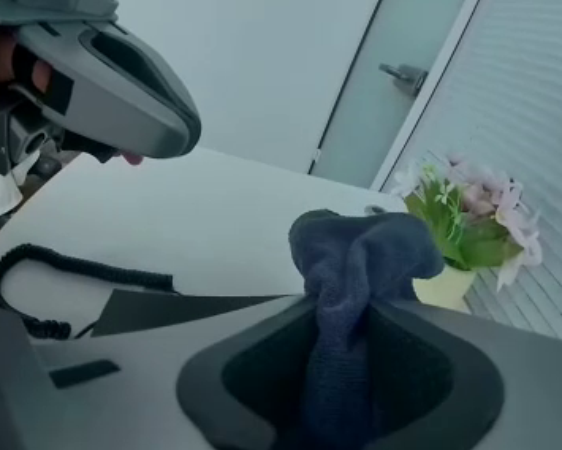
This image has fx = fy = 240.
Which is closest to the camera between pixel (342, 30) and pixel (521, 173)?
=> Pixel (521, 173)
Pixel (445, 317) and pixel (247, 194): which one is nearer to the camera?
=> Pixel (445, 317)
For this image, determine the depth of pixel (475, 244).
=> ~211 millimetres
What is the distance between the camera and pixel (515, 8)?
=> ~186 millimetres
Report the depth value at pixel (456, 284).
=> ~242 millimetres
